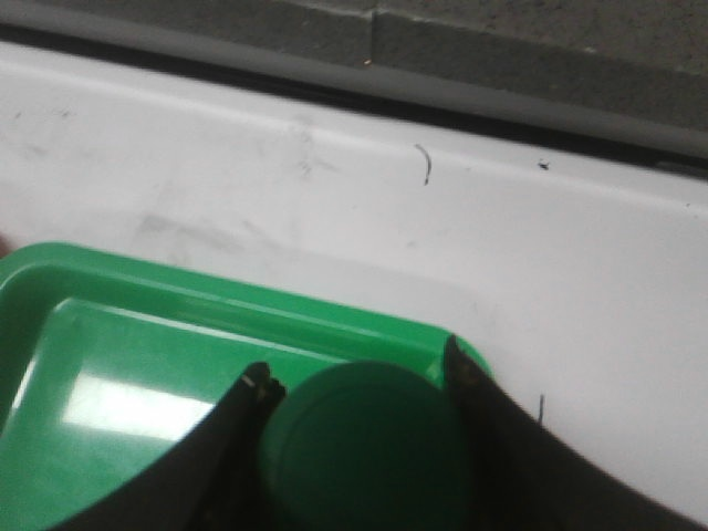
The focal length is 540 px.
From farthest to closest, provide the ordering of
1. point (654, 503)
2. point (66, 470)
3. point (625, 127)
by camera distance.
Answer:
point (625, 127) → point (66, 470) → point (654, 503)

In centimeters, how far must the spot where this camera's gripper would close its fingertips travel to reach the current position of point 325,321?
14.8

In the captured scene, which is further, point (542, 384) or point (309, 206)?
point (309, 206)

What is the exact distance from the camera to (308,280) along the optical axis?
0.301 metres

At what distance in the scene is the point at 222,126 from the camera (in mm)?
332

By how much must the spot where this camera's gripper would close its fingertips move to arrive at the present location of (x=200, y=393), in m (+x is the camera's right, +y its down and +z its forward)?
(-0.081, 0.041, 0.167)

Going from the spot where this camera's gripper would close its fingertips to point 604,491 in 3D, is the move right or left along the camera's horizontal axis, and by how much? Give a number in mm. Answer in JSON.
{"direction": "right", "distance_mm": 28}

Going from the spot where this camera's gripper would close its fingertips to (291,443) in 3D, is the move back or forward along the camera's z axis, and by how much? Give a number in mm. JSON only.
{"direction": "back", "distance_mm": 29}

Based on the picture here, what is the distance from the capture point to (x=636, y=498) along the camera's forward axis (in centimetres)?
6.5

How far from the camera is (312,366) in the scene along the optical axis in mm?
286

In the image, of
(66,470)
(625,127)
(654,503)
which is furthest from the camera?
(625,127)

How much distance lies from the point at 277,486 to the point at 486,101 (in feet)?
0.866

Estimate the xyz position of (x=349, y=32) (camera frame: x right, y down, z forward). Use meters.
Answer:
(-0.001, -0.106, 0.263)

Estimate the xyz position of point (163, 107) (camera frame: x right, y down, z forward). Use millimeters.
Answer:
(-114, -88, 334)

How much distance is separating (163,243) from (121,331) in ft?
0.170

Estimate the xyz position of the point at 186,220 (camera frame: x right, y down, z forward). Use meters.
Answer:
(-0.094, -0.018, 0.311)

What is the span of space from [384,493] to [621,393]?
25.0 cm

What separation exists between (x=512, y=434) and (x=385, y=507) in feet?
0.074

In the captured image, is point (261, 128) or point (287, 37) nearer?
point (287, 37)

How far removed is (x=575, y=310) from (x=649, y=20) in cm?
14.8

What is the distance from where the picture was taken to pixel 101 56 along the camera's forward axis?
1.135ft

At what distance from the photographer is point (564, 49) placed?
0.802ft

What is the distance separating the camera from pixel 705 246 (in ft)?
1.038

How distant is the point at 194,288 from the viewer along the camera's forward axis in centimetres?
26.8

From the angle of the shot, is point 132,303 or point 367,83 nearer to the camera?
point 132,303

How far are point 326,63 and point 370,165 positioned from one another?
0.211 ft

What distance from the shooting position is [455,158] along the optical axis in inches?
12.94
